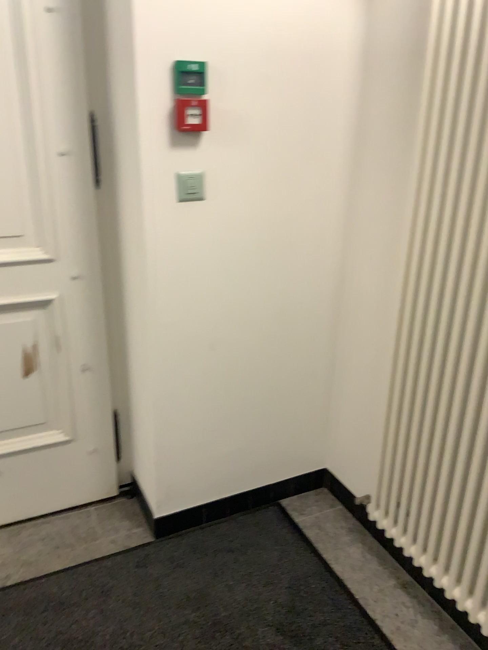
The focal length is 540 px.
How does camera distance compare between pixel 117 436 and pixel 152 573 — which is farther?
pixel 117 436

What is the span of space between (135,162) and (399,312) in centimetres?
93

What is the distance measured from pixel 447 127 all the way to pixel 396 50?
1.28 ft

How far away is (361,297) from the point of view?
1948 mm

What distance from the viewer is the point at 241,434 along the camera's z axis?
2076 mm

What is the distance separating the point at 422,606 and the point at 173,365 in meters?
1.12

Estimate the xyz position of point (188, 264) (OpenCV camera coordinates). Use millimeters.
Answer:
(-177, -174, 1754)

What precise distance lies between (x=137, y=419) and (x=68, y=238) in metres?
0.70

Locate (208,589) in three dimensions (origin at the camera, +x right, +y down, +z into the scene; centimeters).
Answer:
(-11, 90, 180)

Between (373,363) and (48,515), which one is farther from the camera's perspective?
(48,515)

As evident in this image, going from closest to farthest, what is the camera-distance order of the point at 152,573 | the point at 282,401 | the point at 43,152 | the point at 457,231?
the point at 457,231
the point at 43,152
the point at 152,573
the point at 282,401

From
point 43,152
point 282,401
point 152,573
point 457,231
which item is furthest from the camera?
point 282,401

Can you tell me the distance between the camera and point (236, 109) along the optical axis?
1.66m

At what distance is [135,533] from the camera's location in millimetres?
2053

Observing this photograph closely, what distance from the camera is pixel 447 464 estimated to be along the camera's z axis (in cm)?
152

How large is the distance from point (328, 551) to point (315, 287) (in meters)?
0.96

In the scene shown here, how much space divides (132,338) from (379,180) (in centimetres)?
101

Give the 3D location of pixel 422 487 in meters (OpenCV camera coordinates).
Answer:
(0.54, 0.51, 1.64)

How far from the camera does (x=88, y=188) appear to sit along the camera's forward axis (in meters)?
1.82

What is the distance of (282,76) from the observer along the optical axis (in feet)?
5.54

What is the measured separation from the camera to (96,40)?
1700 millimetres

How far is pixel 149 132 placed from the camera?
1.58 metres
